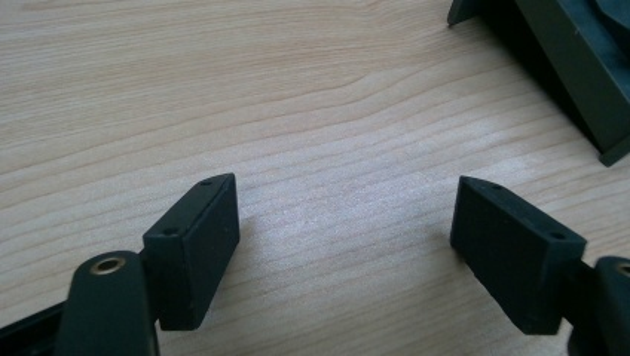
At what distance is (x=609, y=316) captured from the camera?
0.167 ft

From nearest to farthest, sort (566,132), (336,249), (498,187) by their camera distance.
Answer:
(498,187) → (336,249) → (566,132)

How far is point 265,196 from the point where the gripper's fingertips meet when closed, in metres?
0.028

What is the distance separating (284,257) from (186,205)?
40 millimetres

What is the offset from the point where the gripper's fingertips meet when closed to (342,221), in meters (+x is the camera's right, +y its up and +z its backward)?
(-0.001, -0.008, 0.004)

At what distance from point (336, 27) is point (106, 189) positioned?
0.123 meters

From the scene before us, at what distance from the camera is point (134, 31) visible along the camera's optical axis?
15.5 cm

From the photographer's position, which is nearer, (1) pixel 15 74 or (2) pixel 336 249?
(2) pixel 336 249

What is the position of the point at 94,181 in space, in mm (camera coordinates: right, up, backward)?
(-79, -2, -115)

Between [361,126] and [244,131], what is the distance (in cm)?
4.6

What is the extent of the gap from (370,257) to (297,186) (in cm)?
3.5

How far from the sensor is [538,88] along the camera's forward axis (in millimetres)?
139

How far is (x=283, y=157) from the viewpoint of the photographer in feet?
0.397

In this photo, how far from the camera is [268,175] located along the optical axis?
117 millimetres

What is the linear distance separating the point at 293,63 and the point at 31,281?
12.3 centimetres

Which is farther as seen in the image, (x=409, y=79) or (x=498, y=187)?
(x=409, y=79)

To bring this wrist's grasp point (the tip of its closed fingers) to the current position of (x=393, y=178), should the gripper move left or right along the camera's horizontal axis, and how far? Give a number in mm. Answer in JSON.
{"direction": "right", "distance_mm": 18}

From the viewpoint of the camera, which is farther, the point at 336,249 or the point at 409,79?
the point at 409,79

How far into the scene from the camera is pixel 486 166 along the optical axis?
0.120 m

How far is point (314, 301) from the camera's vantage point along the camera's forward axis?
0.316 ft

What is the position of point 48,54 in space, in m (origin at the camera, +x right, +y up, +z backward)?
(-0.122, 0.057, -0.146)

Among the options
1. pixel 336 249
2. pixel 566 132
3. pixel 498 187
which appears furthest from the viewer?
pixel 566 132

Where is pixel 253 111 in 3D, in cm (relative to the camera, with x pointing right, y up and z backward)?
(-2.5, 2.7, -13.1)

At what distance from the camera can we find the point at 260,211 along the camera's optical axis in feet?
0.363

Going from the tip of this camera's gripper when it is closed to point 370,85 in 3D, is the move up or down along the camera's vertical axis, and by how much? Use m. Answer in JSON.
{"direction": "up", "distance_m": 0.047}

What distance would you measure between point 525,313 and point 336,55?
0.400ft

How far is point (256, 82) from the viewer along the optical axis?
0.457ft
